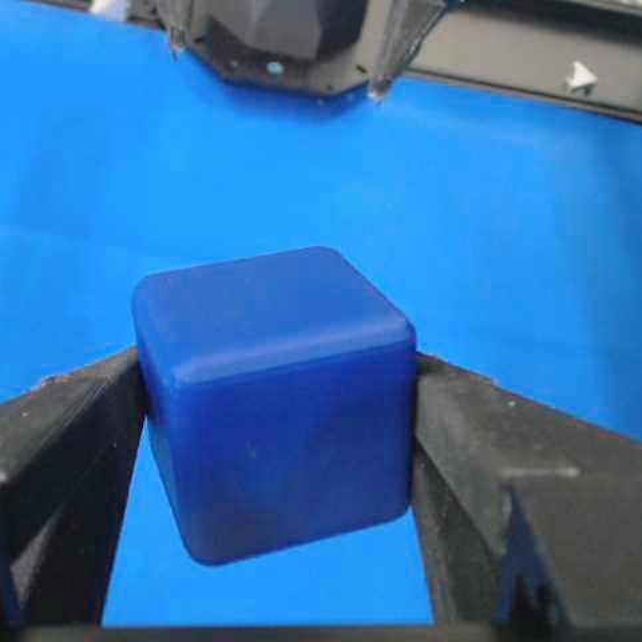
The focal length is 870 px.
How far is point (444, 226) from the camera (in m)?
0.602
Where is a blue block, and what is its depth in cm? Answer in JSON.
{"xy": [273, 396], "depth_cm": 13.3}
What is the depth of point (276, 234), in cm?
57.6
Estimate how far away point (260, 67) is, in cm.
63.9
